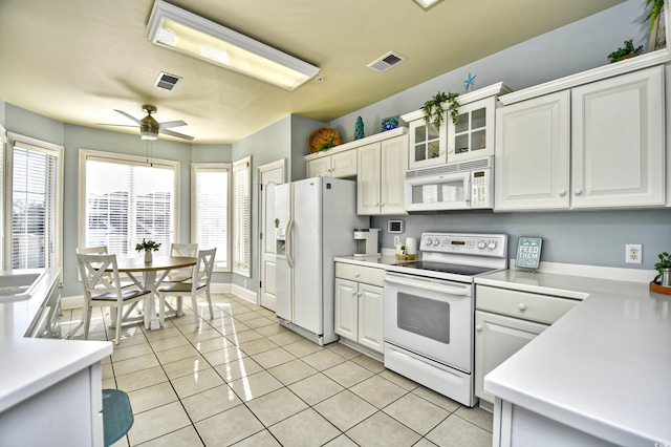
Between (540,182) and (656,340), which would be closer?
(656,340)

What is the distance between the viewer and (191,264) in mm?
3850

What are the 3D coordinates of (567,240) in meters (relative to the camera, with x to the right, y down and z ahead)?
(1.65, 0.12, 2.20)

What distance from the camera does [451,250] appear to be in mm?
2709

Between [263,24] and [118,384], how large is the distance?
2.97m

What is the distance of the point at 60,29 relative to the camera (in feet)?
7.62

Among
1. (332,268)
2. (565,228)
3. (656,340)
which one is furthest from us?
(332,268)

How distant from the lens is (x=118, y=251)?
502 cm

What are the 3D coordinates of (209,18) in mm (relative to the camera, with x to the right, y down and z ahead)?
(-896, -1454, 2191)

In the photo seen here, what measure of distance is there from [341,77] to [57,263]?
467 centimetres

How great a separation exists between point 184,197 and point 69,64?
9.73 ft

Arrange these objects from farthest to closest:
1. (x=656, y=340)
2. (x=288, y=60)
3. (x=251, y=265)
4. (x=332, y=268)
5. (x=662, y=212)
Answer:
1. (x=251, y=265)
2. (x=332, y=268)
3. (x=288, y=60)
4. (x=662, y=212)
5. (x=656, y=340)

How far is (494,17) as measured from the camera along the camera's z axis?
85.7 inches

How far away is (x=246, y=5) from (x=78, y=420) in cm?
234

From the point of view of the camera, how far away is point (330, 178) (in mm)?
3271

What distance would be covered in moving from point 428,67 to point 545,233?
177cm

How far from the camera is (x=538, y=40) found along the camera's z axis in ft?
7.87

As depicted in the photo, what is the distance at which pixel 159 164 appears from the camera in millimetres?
5375

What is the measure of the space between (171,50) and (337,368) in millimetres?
3060

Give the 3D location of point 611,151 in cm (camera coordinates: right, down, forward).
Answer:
(161, -42, 180)

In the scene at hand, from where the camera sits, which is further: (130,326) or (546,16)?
(130,326)

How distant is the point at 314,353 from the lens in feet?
9.98
